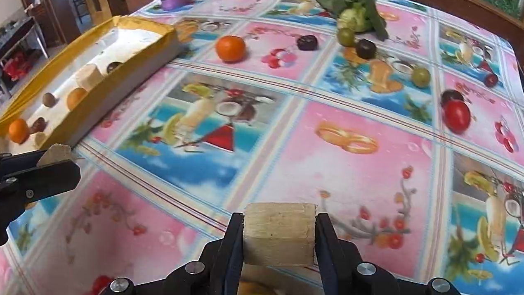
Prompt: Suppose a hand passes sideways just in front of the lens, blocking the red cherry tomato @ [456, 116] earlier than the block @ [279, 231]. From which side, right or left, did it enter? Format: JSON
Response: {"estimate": "right"}

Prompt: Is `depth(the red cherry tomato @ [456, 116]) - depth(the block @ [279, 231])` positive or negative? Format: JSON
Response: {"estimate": "positive"}

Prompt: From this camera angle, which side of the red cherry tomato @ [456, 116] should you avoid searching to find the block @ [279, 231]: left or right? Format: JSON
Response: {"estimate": "right"}

